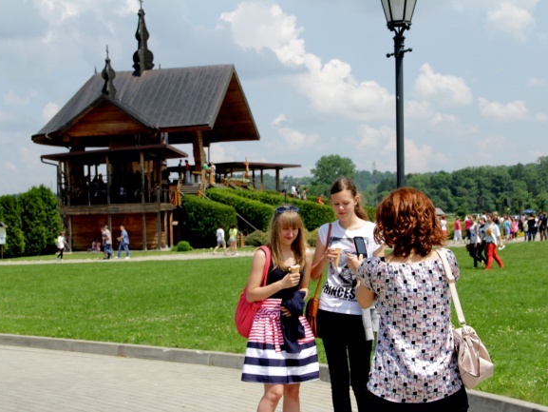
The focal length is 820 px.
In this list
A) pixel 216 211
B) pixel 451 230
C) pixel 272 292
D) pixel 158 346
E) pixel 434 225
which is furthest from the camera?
pixel 451 230

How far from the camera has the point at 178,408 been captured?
7913 millimetres

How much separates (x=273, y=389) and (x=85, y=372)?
5.10 m

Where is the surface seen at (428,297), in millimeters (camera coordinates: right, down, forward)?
(738, 435, 3889)

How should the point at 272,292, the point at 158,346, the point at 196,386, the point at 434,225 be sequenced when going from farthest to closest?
the point at 158,346 > the point at 196,386 > the point at 272,292 > the point at 434,225

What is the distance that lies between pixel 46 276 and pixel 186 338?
586 inches

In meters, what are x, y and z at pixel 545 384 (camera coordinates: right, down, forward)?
(2.49, 1.64, 7.47)

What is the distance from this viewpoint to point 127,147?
150ft

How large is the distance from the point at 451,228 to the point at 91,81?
26.0m

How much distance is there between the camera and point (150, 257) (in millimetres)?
36136

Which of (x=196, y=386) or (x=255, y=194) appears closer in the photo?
(x=196, y=386)

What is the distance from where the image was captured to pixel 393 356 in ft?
12.8

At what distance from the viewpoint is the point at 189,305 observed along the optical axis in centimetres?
1608

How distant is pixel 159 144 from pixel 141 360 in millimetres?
36100

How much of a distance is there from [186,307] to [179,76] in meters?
38.9

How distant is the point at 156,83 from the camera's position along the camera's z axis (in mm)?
52840

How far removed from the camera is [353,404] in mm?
7963

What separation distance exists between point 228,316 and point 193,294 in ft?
13.8

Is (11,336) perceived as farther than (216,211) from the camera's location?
No

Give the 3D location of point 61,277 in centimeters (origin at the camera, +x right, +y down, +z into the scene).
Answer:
(-650, 218, 2499)

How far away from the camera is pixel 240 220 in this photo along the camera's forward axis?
1840 inches

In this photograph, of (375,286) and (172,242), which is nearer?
(375,286)

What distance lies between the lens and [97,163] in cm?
4777
